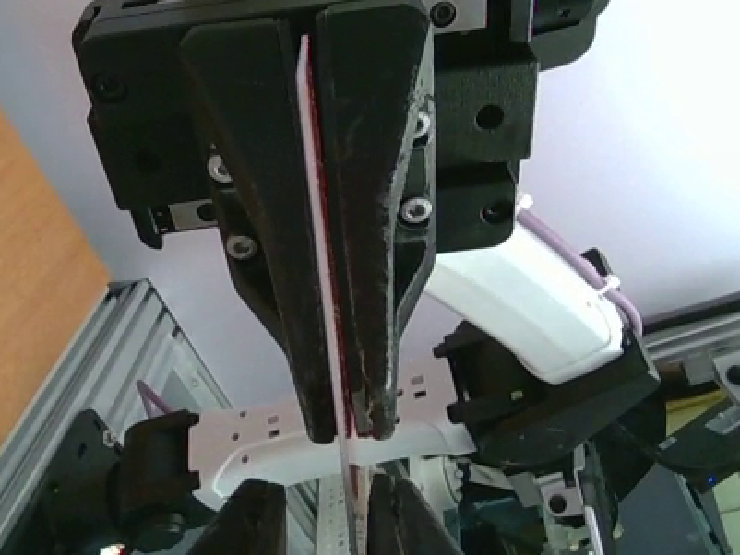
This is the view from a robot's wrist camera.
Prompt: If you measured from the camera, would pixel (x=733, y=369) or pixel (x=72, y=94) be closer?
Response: Pixel (x=72, y=94)

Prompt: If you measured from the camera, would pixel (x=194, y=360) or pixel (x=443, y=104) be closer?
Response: Pixel (x=443, y=104)

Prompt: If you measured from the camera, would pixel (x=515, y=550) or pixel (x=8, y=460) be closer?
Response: Pixel (x=8, y=460)

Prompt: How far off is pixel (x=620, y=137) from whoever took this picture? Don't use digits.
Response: Seventy-two centimetres

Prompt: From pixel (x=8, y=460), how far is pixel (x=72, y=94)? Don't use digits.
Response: Thirty-six centimetres

